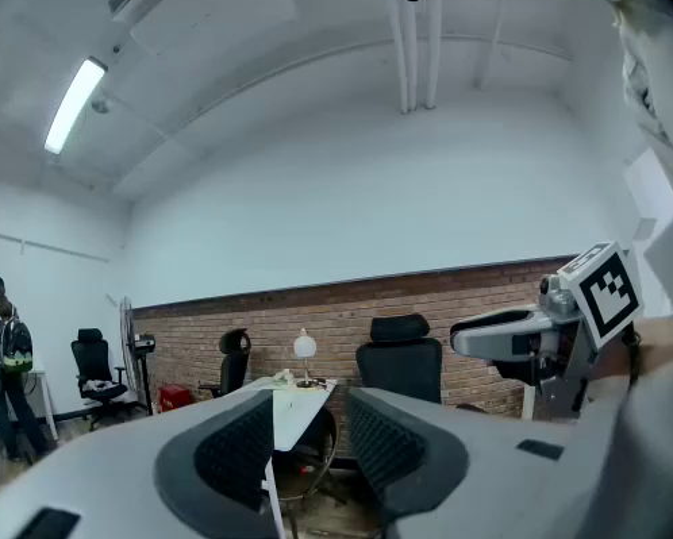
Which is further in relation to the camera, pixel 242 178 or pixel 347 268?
pixel 242 178

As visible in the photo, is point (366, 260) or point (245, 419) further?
point (366, 260)

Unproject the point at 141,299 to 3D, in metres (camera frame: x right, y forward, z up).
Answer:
(-2.352, 1.805, -0.302)

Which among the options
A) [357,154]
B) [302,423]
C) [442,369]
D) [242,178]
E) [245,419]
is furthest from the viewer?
[242,178]

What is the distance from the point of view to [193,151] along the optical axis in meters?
1.776

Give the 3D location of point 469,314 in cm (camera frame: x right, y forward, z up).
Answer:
(88.1, 121.8, -27.3)

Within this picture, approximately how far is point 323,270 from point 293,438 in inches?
38.49

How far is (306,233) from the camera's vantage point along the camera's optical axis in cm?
142.6

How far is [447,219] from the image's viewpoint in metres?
1.234

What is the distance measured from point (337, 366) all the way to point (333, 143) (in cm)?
170.1

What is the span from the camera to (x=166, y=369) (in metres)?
1.670

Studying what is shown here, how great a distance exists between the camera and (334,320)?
4.602ft

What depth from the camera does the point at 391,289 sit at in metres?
1.362

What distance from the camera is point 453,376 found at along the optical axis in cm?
115.5

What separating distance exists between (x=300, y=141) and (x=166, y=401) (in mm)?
2787

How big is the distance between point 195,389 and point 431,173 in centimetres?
278.6

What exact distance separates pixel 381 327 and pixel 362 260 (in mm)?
436

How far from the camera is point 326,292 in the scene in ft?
4.779

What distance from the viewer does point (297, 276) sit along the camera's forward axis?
54.31 inches

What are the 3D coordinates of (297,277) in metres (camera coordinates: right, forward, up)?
(-0.263, 1.378, -0.054)

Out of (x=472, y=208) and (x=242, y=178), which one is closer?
(x=472, y=208)

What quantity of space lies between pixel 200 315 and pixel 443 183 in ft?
7.571

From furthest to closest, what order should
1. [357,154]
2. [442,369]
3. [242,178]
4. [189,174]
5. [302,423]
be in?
[189,174] > [242,178] > [357,154] > [442,369] > [302,423]
